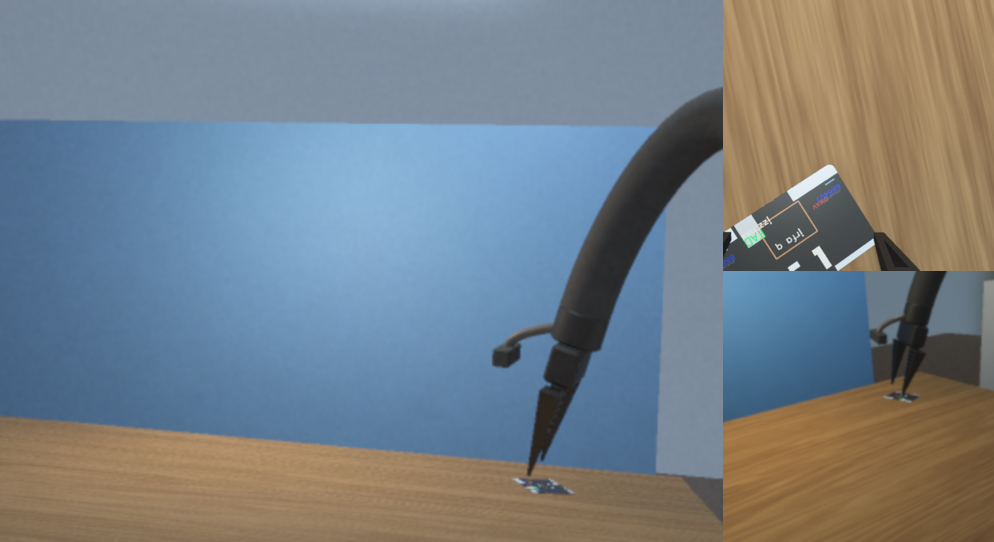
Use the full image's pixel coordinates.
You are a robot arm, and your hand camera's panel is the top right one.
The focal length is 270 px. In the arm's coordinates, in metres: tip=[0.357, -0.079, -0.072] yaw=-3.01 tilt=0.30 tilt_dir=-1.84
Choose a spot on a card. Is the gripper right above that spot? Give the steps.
Card: pixel (801, 229)
Going straight down, the gripper lands at: (801, 223)
Error right in the image ≈ 0.000 m
Error up in the image ≈ -0.004 m
Image right, in the arm's axes = (cos(yaw), sin(yaw)) = (cos(-3.01), sin(-3.01)) = (-0.991, -0.131)
Image up, in the arm's axes = (-sin(yaw), cos(yaw)) = (0.131, -0.991)
Move = error right × image right + error up × image up = 0.000 × (-0.991, -0.131) + (-0.004) × (0.131, -0.991) = (-0.001, 0.004) m
Target = tip + move = (0.357, -0.079) + (-0.001, 0.004) = (0.356, -0.075) m
Length of the move = √((-0.001)² + 0.004²) = 0.004 m
Lined up (within 0.02 m)? 0.004 < 0.02, so yes
